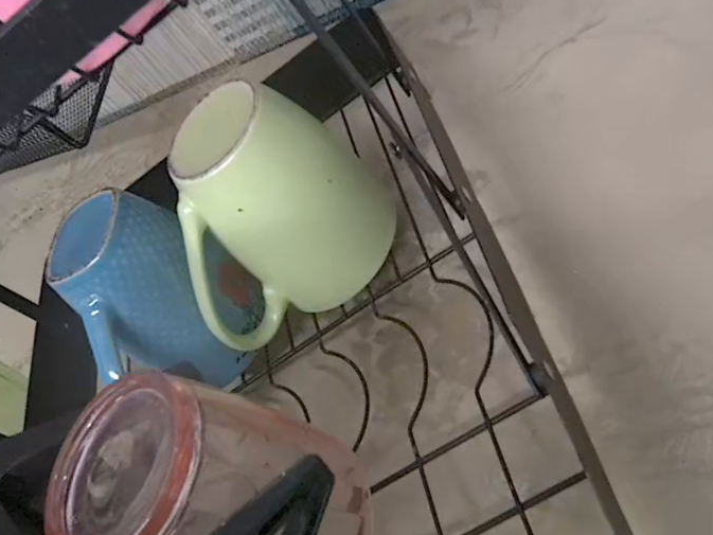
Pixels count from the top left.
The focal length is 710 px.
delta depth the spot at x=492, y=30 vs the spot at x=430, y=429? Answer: 119 millimetres
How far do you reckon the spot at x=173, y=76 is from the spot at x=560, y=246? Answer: 462 millimetres
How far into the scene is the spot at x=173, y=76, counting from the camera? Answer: 687 millimetres
